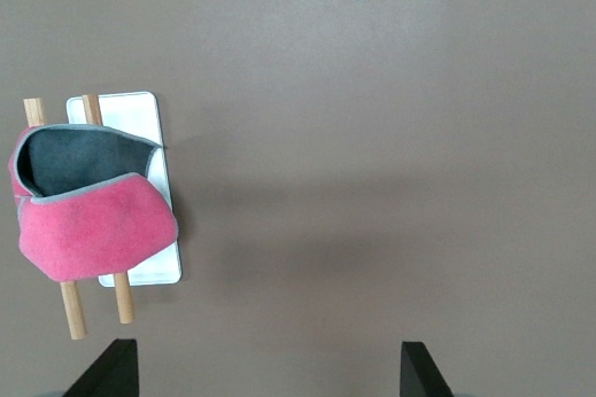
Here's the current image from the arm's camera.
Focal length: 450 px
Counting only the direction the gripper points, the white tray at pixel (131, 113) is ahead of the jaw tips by 37 cm.
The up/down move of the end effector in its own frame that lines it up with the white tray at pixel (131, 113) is 11 cm up.
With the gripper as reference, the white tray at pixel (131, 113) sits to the left.
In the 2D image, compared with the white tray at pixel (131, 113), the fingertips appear lower.
